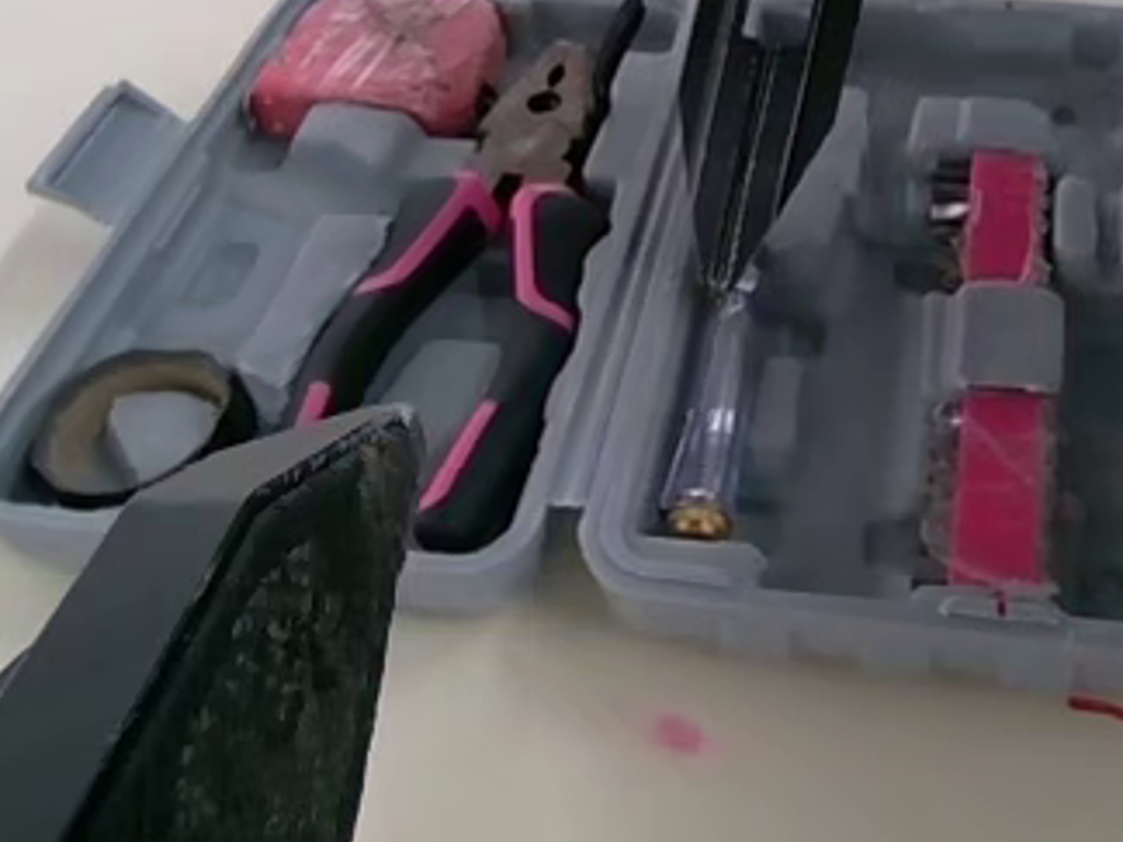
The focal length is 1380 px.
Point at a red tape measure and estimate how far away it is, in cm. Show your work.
Location: (369, 53)
Edges: (267, 58), (503, 53)
Apparent size = √((503 - 267)² + (58 - 53)²) = 236 px
True size ≈ 5.8 cm
Depth = focal length × true size / apparent size = 1380 × 5.8 / 236 = 33.9 cm
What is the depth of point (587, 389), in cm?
26.5
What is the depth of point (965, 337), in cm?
27.7
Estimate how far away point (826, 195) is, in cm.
31.4
